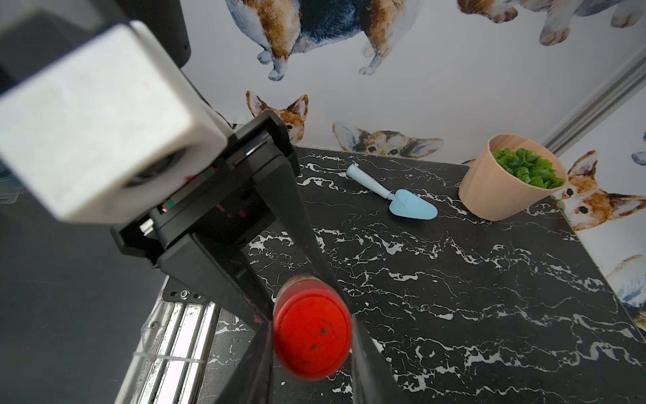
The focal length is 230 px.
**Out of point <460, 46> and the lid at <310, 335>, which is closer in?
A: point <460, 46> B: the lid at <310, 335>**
B

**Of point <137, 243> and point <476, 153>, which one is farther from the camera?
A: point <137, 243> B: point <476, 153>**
B

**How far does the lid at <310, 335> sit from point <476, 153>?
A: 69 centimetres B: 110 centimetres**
A

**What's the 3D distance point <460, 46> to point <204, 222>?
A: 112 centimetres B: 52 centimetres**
B

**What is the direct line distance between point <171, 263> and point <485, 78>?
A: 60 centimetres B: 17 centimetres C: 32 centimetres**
A

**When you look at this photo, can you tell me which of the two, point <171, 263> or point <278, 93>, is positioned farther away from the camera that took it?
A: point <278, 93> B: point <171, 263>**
A

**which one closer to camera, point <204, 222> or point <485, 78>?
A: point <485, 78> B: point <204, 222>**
B

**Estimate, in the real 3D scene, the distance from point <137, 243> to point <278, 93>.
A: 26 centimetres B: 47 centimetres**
B

